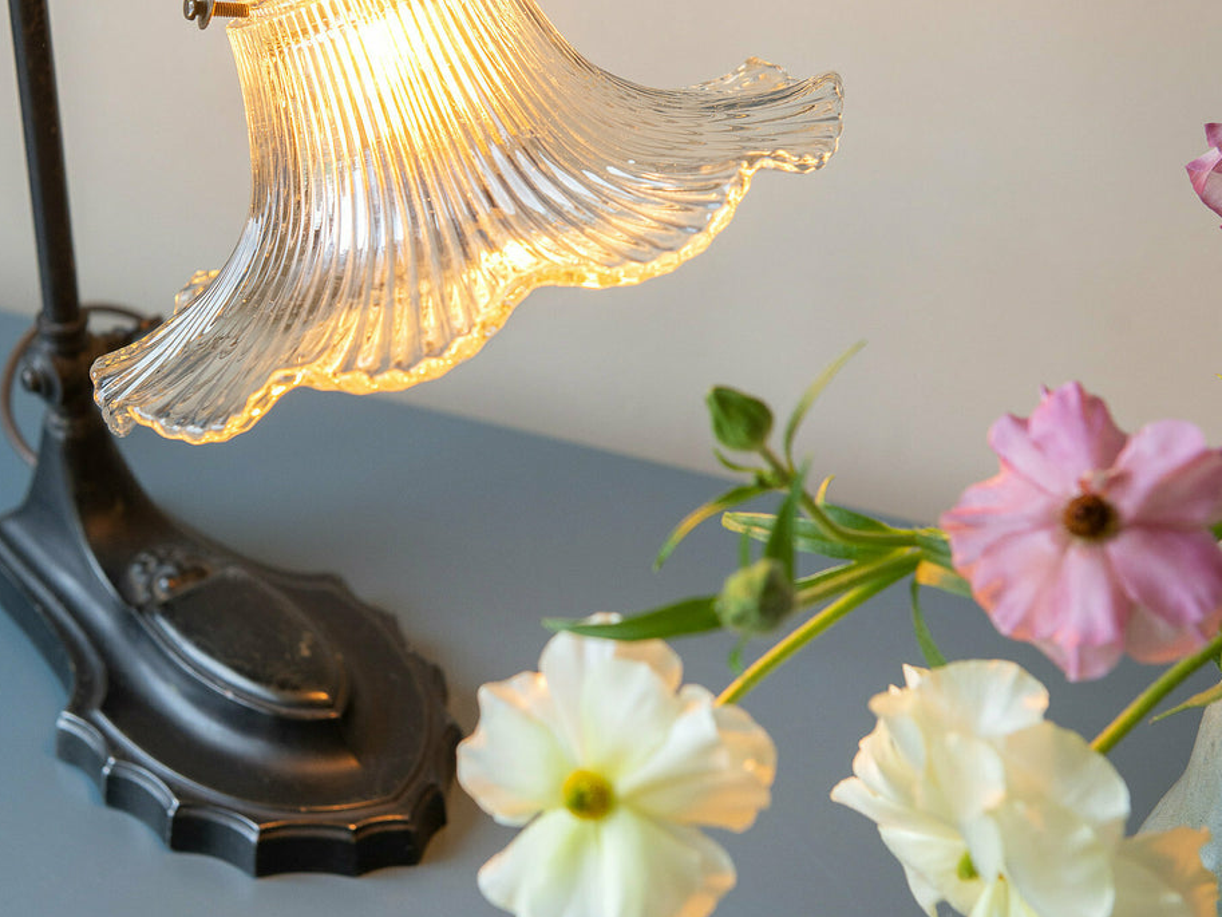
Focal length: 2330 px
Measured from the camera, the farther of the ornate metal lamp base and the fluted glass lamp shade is the ornate metal lamp base.
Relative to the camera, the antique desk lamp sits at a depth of 560mm.
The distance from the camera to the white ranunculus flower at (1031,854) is 409mm.
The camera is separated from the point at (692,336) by 913mm.
